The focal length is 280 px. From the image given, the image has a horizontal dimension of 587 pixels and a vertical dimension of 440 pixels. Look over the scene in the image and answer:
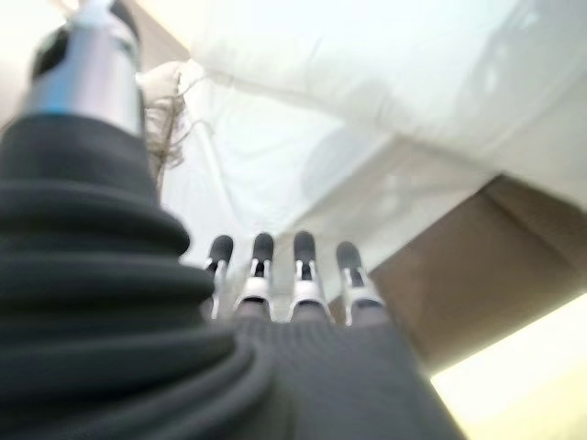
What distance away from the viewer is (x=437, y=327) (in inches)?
15.59

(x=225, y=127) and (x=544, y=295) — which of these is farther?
(x=225, y=127)

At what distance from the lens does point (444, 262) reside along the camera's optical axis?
416mm

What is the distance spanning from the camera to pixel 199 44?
907mm

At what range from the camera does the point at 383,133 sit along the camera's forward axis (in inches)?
15.88

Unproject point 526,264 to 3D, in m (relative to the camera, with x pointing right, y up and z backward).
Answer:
(0.309, -0.078, -0.362)

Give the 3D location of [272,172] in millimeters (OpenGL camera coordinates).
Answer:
(-2, 51, -516)

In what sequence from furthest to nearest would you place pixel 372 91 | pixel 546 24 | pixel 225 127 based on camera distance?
pixel 225 127, pixel 372 91, pixel 546 24

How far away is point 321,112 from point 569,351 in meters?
0.515

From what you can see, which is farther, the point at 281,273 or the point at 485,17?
the point at 281,273

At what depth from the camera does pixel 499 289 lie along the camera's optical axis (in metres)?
0.370

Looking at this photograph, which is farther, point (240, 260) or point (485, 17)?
point (240, 260)

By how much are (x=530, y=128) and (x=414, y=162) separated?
0.130m

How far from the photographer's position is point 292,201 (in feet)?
1.481

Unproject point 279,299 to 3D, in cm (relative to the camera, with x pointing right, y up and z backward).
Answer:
(1.0, -17.8, -52.0)

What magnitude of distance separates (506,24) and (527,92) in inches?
2.80

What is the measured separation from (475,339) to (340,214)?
23.1 centimetres

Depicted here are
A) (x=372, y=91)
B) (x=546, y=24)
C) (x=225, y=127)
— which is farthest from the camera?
(x=225, y=127)

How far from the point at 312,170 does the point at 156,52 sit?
2822 millimetres

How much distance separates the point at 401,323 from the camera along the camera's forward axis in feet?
1.393

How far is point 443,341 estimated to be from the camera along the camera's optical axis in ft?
1.276

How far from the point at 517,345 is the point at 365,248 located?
0.253 metres

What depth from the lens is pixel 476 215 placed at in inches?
16.18
